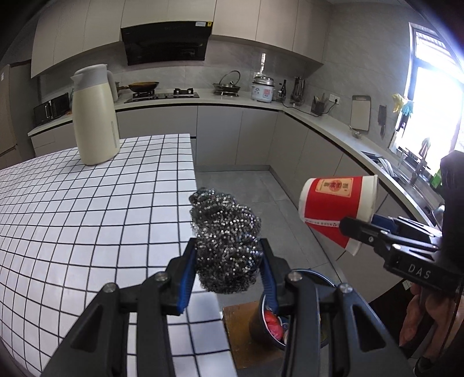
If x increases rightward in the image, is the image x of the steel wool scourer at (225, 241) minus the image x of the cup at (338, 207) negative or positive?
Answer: negative
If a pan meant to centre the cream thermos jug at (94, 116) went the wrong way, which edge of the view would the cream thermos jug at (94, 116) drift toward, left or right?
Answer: left
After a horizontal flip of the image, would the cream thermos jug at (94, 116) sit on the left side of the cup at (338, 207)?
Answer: no
